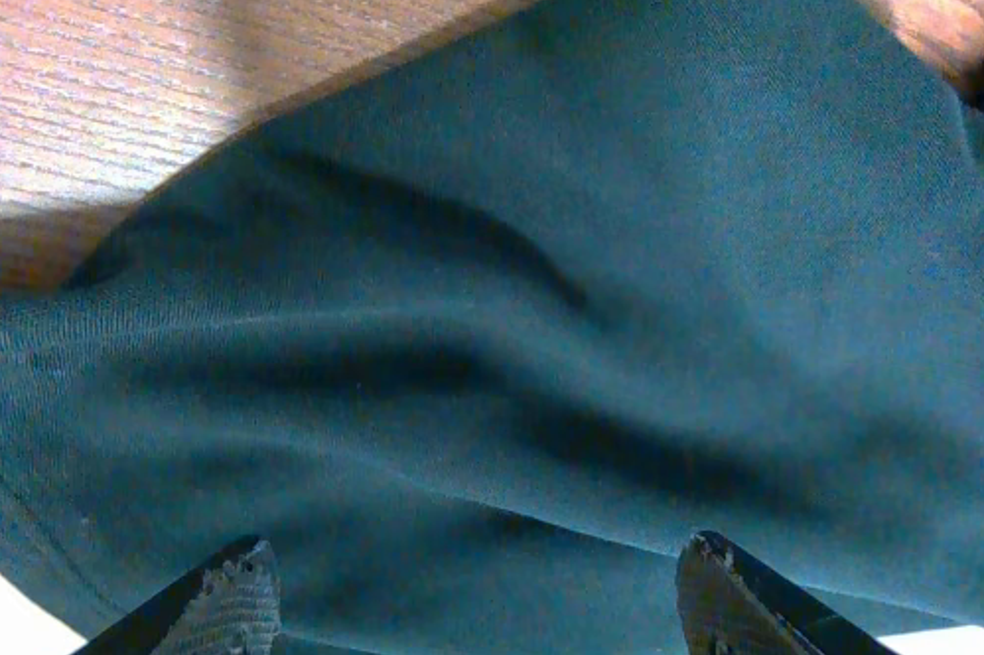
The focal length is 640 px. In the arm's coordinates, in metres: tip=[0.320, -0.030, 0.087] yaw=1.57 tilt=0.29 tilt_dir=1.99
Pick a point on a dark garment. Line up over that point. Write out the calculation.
Dark garment: at (639, 281)
Where the gripper would land: (392, 355)
Error right in the picture ≈ 0.078 m
Error up in the picture ≈ 0.016 m
Picture right, in the arm's axes = (cos(yaw), sin(yaw)) = (cos(1.57), sin(1.57)) = (0.001, 1.000)
Picture up, in the arm's axes = (-sin(yaw), cos(yaw)) = (-1.000, 0.001)
Move = error right × picture right + error up × picture up = 0.078 × (0.001, 1.000) + 0.016 × (-1.000, 0.001) = (-0.016, 0.078) m
Target = tip + move = (0.320, -0.030) + (-0.016, 0.078) = (0.304, 0.048) m
Length of the move = √((-0.016)² + 0.078²) = 0.080 m
Lined up before the move (within 0.02 m)? 0.080 ≥ 0.02, so no
